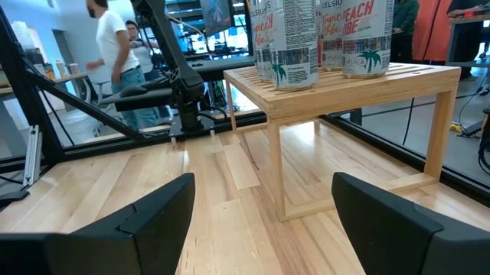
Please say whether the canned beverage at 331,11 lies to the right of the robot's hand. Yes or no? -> Yes.
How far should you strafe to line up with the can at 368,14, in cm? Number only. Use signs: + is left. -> -13.5
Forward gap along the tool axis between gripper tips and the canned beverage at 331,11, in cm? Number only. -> 31.6
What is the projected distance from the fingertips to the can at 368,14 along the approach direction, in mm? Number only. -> 221
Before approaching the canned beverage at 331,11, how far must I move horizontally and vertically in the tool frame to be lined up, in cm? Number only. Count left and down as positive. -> -12.2, -10.6
